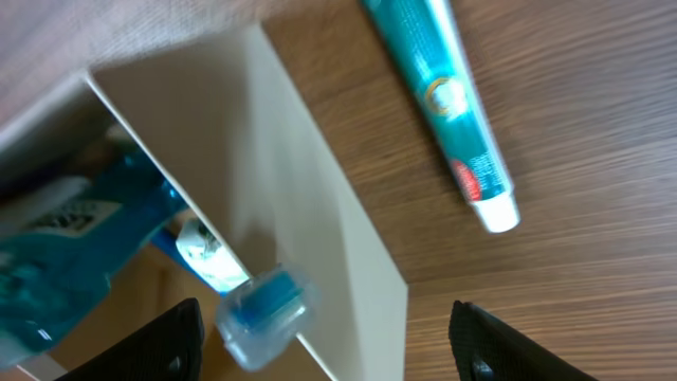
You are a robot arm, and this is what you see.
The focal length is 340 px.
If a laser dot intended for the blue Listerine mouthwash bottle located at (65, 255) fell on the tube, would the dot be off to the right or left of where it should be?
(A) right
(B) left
A
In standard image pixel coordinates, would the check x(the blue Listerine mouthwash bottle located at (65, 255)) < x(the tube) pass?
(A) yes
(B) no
A
